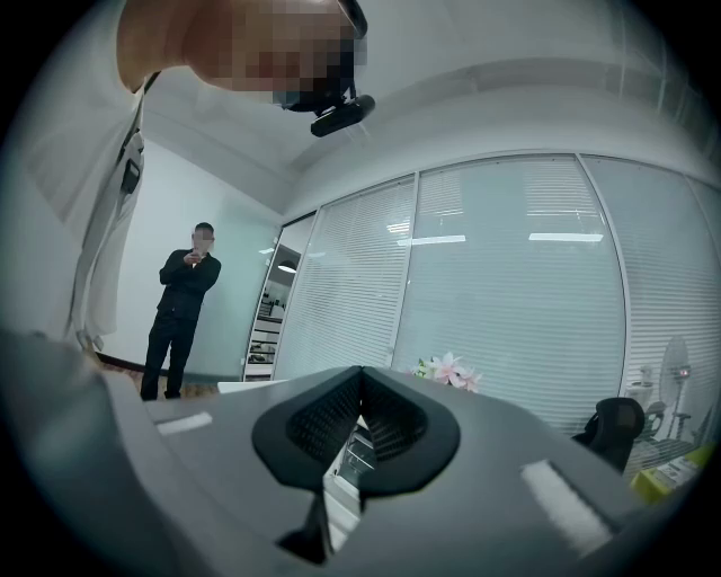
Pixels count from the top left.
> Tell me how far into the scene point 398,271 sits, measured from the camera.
956 millimetres.
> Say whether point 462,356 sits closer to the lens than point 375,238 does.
Yes.
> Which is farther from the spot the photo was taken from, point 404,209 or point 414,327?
Point 404,209.
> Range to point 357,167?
1572 millimetres.
